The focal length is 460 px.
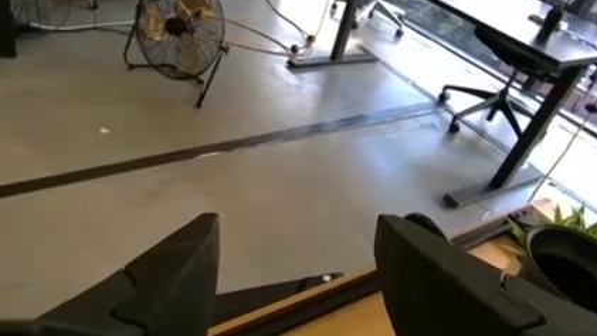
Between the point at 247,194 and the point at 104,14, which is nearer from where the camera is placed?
the point at 247,194

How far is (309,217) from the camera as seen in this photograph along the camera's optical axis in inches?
78.80

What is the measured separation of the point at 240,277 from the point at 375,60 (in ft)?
7.88

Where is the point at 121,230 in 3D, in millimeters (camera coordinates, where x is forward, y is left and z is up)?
(1677, 668, -235)

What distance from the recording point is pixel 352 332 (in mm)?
537

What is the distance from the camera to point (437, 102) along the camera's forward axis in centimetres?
319.6

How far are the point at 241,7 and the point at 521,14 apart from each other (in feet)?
7.35

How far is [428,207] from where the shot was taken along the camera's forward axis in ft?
7.38

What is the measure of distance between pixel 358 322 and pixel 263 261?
3.995 ft

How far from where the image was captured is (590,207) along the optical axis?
2528 mm

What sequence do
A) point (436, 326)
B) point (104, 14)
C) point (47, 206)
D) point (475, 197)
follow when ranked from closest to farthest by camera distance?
1. point (436, 326)
2. point (47, 206)
3. point (475, 197)
4. point (104, 14)

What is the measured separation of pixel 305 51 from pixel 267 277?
2.10 m

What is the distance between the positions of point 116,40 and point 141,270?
312.0cm

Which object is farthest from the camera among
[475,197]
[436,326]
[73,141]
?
[475,197]

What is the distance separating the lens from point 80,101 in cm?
224.9

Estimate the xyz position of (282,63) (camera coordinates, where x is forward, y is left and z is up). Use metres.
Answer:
(3.154, 0.113, 0.725)

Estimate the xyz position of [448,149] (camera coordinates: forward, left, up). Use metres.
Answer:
(2.739, -0.859, 0.109)

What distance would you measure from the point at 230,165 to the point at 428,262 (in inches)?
82.35

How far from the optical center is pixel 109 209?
1745mm

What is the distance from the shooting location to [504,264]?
26.47 inches

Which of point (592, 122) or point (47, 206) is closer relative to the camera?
point (47, 206)

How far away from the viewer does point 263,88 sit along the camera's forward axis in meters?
2.82

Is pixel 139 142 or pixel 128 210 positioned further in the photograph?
pixel 139 142
